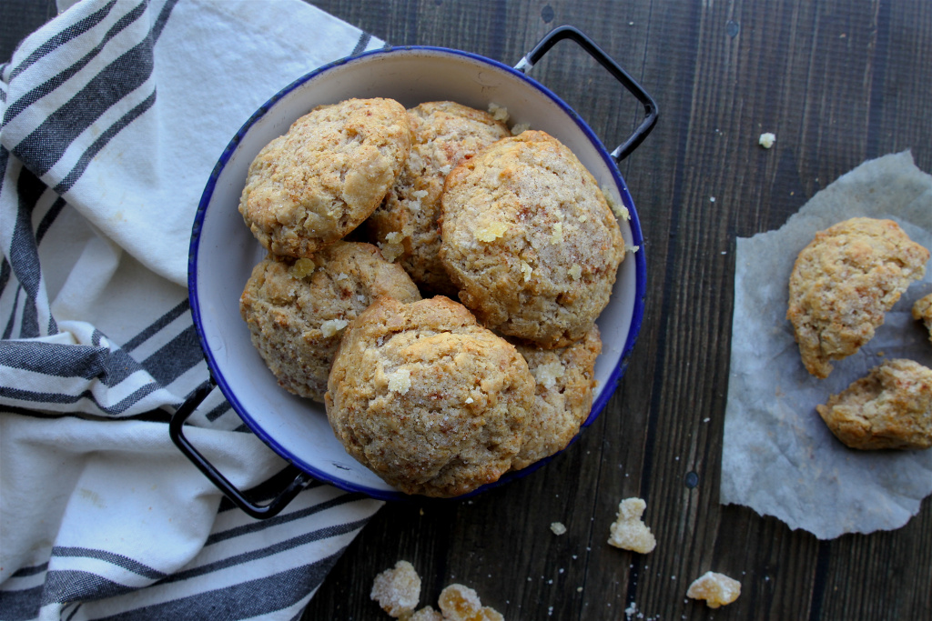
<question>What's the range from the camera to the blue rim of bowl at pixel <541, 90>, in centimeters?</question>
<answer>That's 34.0cm.</answer>
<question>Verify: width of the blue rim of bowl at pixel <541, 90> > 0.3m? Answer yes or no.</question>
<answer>no</answer>
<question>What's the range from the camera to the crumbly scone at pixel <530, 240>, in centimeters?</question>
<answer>About 30.4cm.</answer>
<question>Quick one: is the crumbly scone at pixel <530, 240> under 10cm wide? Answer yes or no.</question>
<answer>yes</answer>
